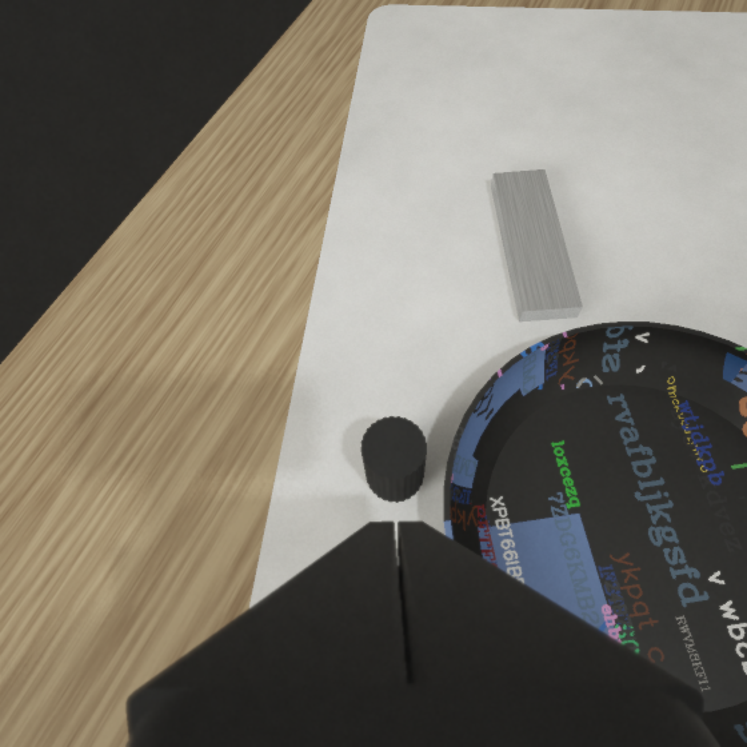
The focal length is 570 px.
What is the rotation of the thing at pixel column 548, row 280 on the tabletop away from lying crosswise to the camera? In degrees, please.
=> 87 degrees
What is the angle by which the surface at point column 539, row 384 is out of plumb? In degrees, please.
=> 42 degrees
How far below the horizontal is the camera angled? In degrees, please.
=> 63 degrees
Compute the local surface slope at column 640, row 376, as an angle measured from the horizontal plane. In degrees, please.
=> 44 degrees
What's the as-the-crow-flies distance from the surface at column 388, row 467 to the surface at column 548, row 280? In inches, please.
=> 3.8 inches
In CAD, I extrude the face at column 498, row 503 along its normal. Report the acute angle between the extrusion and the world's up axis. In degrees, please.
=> 0 degrees
